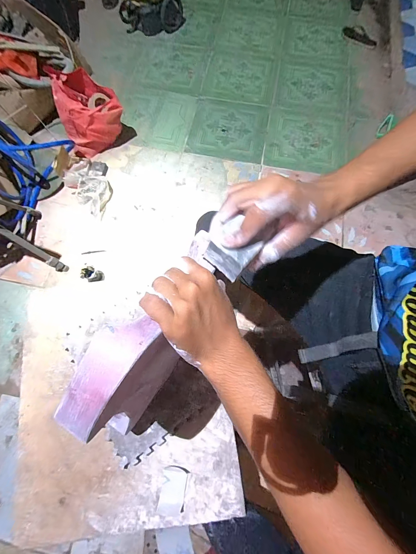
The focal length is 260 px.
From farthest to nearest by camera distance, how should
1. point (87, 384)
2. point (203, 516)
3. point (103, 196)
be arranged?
point (103, 196), point (203, 516), point (87, 384)

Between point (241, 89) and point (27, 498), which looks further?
point (241, 89)

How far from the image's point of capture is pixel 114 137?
117.7cm

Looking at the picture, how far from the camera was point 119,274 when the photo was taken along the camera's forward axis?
1.06m

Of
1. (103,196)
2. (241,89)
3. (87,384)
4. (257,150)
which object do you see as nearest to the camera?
(87,384)

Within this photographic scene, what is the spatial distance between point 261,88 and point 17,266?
1488 millimetres

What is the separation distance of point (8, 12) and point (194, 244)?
174.4cm

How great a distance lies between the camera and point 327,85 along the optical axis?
137.7 cm

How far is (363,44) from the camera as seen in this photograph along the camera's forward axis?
56.90 inches

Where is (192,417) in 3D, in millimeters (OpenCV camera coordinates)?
(-33, 294, 534)

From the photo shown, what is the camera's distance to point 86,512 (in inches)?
19.19

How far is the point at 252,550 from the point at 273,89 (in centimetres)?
178.2

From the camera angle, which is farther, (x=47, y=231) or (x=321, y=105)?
(x=321, y=105)

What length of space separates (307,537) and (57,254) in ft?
3.87

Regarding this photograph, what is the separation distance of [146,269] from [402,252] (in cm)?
89.0

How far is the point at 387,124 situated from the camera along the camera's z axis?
1.23 m

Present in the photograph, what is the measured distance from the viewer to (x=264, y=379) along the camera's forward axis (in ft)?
0.83

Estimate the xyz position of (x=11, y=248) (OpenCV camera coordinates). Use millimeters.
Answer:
(-794, -116, 1034)

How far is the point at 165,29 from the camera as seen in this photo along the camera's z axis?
1490mm

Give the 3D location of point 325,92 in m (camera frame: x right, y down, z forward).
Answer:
(0.623, -0.975, 1.352)

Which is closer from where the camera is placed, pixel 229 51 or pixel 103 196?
pixel 103 196

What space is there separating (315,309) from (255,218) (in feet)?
0.98

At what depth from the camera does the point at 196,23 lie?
4.923 ft
